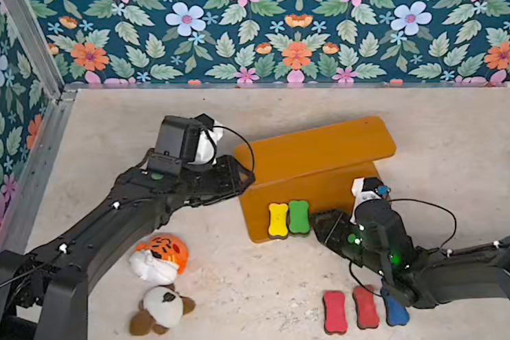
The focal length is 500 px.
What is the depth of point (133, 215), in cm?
58.7
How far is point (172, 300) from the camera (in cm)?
86.9
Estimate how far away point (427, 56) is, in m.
1.202
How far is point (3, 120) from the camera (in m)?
1.062
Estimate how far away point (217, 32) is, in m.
1.154
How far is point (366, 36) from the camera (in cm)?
116.5
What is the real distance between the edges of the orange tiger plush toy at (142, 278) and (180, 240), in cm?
9.0
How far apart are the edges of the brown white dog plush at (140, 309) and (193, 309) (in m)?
0.091
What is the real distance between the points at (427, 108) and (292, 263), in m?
0.520
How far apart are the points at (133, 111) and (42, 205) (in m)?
0.297
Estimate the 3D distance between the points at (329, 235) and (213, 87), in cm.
56.6
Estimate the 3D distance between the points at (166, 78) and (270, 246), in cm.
52.3
